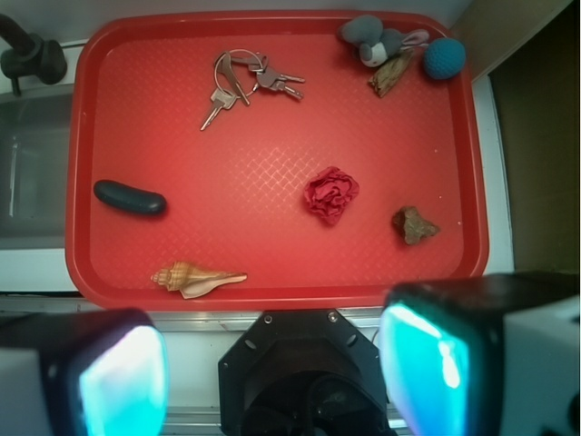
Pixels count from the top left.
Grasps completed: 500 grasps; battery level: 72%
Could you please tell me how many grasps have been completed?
500 grasps
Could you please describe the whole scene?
A camera looks down on a red tray holding a bunch of keys, a dark elongated object, a seashell, a crumpled red wad, a brown rock-like lump, a grey plush toy, a blue ball and a piece of wood. Part of a grey sink and a dark faucet can be seen to the left. Dark gripper parts with glowing bluish pads appear along the bottom edge.
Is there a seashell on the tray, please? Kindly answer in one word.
Yes
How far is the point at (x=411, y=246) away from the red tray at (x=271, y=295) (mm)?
Close to 145 mm.
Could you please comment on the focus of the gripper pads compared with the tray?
The glowing gripper pads in the foreground look blurry, while the tray and its items are clearer.
